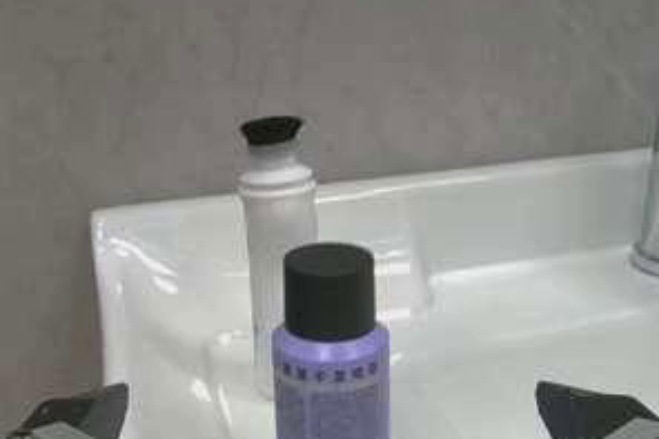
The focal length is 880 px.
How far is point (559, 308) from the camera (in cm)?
57.7
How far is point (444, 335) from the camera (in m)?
0.544
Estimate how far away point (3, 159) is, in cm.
56.2
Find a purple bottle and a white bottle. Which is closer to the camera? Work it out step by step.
Purple bottle: pixel (330, 346), depth ~ 31.8 cm
White bottle: pixel (279, 221), depth ~ 44.2 cm
Comparison: 31.8 < 44.2
Closer to the camera: purple bottle
